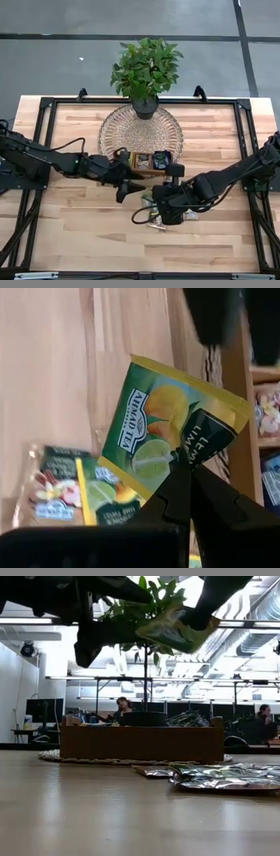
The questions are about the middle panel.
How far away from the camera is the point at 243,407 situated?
0.313 feet

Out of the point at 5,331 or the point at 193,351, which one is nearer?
the point at 5,331

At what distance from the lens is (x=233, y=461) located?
0.27 metres

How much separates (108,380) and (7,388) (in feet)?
0.32

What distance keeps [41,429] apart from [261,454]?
0.23 m

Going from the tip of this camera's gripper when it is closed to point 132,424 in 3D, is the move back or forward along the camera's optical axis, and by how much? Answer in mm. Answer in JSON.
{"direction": "forward", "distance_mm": 19}

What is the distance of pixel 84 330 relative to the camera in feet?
0.92

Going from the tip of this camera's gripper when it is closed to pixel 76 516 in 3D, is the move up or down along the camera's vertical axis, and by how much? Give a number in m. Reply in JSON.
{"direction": "down", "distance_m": 0.064}

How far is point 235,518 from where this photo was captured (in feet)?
0.19

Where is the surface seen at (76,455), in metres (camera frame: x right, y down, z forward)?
(-0.061, 0.026, 0.254)

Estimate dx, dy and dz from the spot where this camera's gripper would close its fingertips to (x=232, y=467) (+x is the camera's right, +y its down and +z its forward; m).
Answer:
(0.078, 0.025, 0.160)

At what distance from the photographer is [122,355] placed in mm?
284

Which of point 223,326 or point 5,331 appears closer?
point 223,326

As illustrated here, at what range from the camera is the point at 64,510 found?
24.0cm

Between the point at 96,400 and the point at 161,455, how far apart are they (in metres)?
0.17

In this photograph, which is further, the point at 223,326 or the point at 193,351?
the point at 193,351

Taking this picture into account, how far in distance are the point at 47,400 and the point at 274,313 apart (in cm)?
21.5

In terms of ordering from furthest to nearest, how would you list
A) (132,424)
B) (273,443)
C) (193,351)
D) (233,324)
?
(193,351), (273,443), (132,424), (233,324)

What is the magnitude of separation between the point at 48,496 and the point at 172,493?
19.5 centimetres

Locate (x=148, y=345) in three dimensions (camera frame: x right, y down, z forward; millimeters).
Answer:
(10, -94, 291)

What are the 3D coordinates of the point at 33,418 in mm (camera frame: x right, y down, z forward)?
(-101, -9, 256)

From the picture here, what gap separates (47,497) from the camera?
0.24 metres

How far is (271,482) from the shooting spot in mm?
239

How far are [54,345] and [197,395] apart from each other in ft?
0.70

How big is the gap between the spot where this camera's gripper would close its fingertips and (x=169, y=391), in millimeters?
37

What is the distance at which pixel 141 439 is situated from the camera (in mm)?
123

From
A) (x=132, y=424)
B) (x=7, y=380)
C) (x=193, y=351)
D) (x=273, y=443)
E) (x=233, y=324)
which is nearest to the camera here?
(x=233, y=324)
